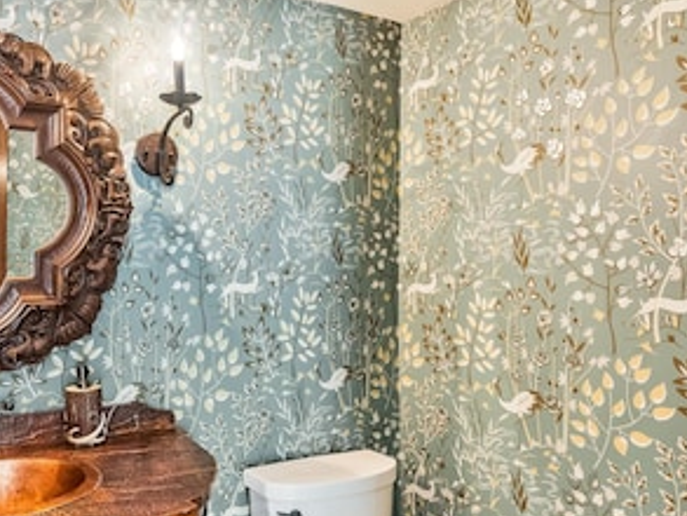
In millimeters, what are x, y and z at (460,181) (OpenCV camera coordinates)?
(332, -238, 2130)

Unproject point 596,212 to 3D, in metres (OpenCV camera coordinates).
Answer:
(0.61, -0.12, 1.84)

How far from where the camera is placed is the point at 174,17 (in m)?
1.74

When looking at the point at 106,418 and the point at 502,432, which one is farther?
the point at 502,432

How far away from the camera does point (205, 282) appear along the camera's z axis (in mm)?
1795

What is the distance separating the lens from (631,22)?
5.84 ft

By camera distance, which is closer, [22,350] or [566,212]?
[22,350]

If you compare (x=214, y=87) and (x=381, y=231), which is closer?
(x=214, y=87)

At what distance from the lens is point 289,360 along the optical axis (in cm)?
199

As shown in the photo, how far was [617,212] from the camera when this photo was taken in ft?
5.91

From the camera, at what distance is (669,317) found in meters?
1.71

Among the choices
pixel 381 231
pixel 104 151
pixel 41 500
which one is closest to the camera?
pixel 41 500

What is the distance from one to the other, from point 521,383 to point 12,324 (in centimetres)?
141

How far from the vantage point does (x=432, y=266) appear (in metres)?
2.20

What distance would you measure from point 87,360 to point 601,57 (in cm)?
154

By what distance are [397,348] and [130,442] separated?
1044 mm

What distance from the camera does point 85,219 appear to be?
1534 millimetres

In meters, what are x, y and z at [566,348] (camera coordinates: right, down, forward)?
(0.56, 0.24, 1.89)

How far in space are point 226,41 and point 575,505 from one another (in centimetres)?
159

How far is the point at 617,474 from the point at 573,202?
0.70 m

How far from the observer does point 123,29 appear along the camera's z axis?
1636 millimetres

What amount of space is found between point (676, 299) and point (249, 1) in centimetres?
136

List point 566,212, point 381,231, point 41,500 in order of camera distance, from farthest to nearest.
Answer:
point 381,231 > point 566,212 > point 41,500
